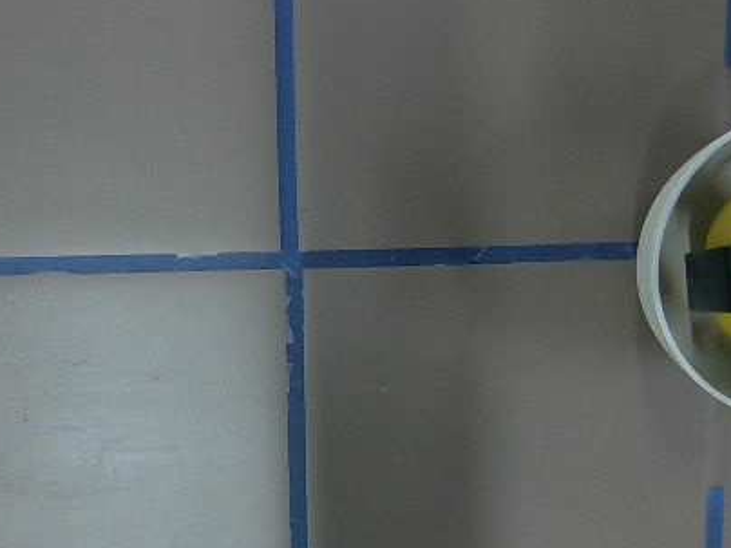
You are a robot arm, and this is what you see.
In camera coordinates, the point at 574,297 has a depth of 48 cm.
The distance between the lens and the point at 456,293 is 48 cm.
The z-distance from the camera to the point at 91,190 is 45 cm.
Looking through the camera, the point at 58,378 is about 46 cm away.
Looking through the camera, the point at 458,422 is about 49 cm away.
The vector from the point at 187,386 to the point at 458,422 has a length of 16 cm.
